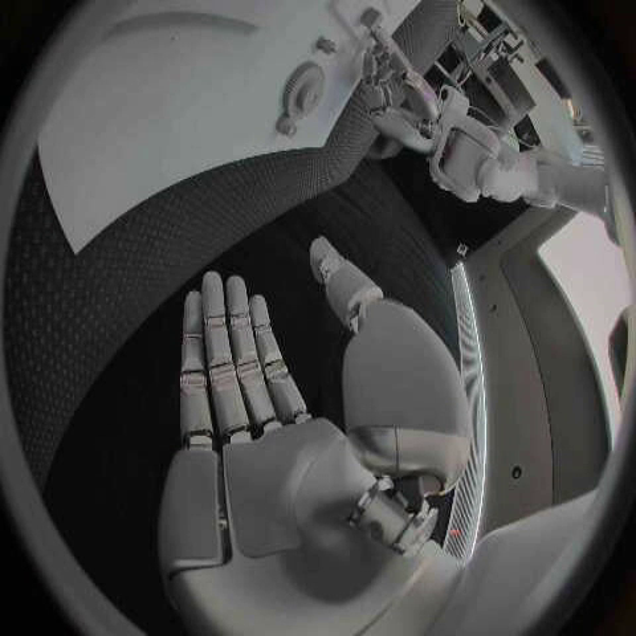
Query: Need depth of point column 195, row 168 from the camera. (in inches) Just the number.
Result: 4.8
Query: How far is point column 323, row 164 to point column 335, row 143? (in inches) Just the number.
Result: 2.2
Query: I want to know how far point column 263, row 215 is from the camera. (in inches) Just the number.
Result: 12.7
